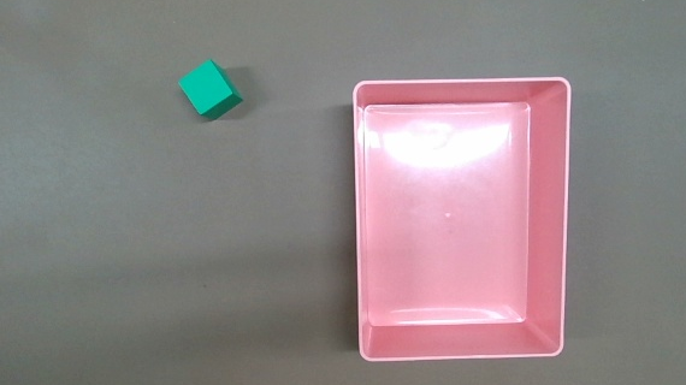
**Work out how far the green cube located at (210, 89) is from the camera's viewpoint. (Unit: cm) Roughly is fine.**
about 56 centimetres

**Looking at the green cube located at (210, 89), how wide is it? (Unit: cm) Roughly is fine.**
about 5 centimetres

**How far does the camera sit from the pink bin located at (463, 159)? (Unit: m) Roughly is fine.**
about 0.62 metres

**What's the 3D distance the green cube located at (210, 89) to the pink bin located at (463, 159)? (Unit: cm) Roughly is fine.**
about 33 centimetres

